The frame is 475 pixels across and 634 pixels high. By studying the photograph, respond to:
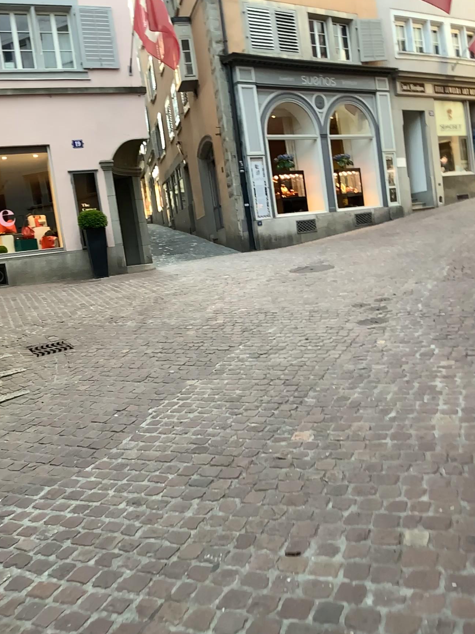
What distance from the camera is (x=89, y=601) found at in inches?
80.5

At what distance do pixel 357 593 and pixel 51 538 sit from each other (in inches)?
52.0

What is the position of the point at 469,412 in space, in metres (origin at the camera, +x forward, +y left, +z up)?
(3.06, -1.21, -0.50)

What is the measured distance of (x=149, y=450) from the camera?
3245 millimetres

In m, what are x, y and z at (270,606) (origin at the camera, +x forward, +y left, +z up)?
(1.86, -0.10, -0.91)

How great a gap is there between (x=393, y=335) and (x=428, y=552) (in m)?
3.04

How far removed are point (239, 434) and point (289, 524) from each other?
3.36ft

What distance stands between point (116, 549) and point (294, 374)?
7.13 ft

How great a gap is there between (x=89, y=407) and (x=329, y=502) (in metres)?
2.24

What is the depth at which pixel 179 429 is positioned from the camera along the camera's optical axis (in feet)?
11.5

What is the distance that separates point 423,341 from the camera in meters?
4.59

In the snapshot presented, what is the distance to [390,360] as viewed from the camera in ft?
13.9

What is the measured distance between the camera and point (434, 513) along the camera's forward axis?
7.22 ft

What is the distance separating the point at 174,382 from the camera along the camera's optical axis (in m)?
4.48

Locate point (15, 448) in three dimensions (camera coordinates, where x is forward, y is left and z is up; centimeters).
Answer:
(353, 134, -79)

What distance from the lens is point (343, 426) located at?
316 cm

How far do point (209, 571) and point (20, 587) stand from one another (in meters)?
0.71

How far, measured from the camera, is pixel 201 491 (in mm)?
2694
